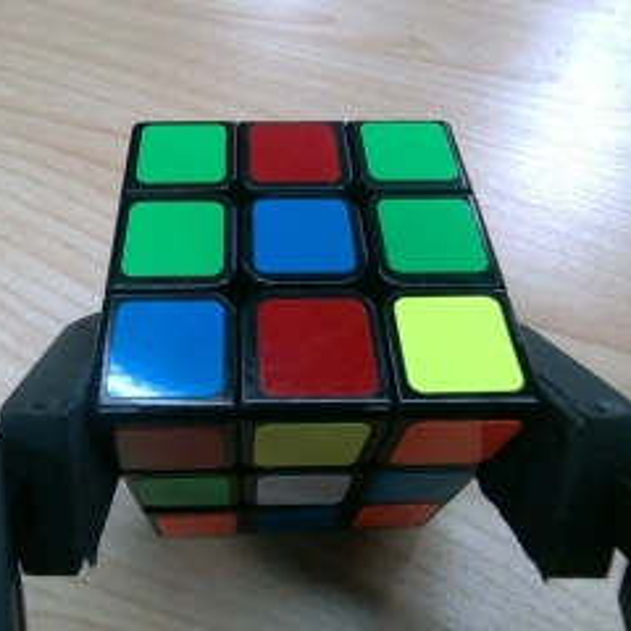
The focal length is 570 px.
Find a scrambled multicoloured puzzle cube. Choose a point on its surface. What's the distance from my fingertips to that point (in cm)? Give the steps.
Where the fingertips would meet: pixel (290, 348), depth: about 11.2 cm
Scrambled multicoloured puzzle cube: pixel (314, 387), depth: about 6.5 cm
Ahead = object depth - fingertip depth = 6.5 - 11.2 = -4.7 cm
Right of the fingertips: about -0.1 cm
Down from the fingertips: about 0.2 cm
Total distance = sqrt(ahead^2 + right^2 + down^2) = sqrt((-4.7)^2 + (-0.1)^2 + 0.2^2) = 4.7 cm
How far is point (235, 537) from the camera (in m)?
0.115
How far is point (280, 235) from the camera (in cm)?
7.7
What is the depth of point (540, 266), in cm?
15.4
